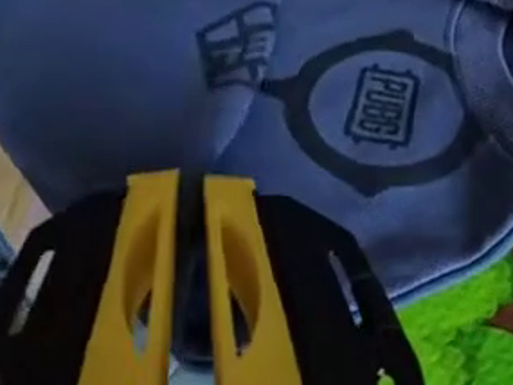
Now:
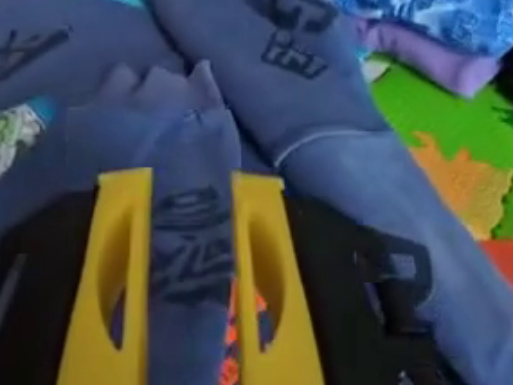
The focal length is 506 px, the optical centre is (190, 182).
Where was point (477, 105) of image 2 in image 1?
out of view
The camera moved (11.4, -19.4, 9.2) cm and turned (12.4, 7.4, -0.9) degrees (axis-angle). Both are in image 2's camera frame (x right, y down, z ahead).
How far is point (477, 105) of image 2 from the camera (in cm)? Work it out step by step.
Match in image 1: out of view, so can't triangulate
Depth ≈ 39.6 cm
